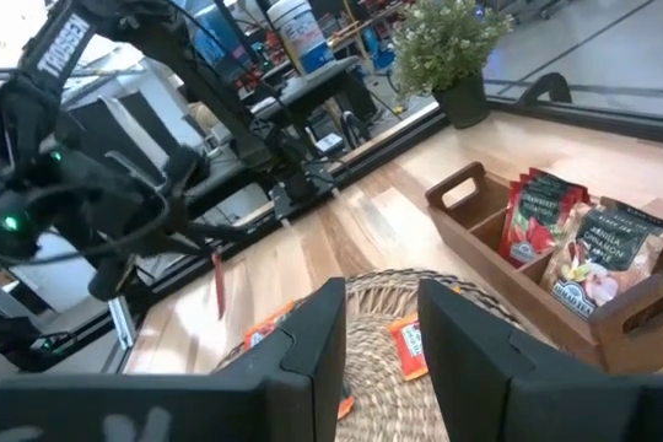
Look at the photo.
1. Is the red-orange sachet at 404,329 further left than the gripper is?
Nope
2. Is the wooden tray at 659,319 further left than the gripper is?
Nope
3. How far ahead of the fingertips is the wooden tray, measured along the gripper's pointing direction? No need to be exact. Reply in plain English.
That'd be 90 millimetres.
4. From the tips of the fingers, how far forward along the approach axis is the red-orange sachet at 404,329? No need to be exact. Reply in plain English.
Approx. 204 millimetres.
